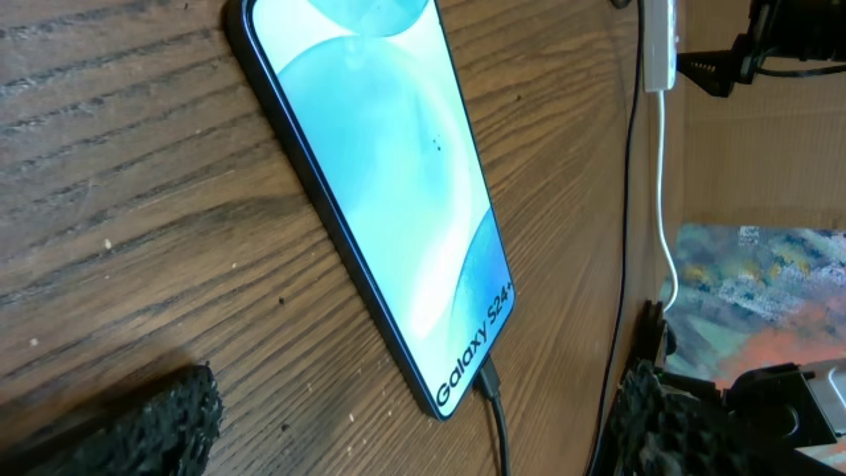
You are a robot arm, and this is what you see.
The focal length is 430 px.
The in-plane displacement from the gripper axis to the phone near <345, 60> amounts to 2 cm left and 6 cm up.
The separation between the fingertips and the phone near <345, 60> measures 9 cm.
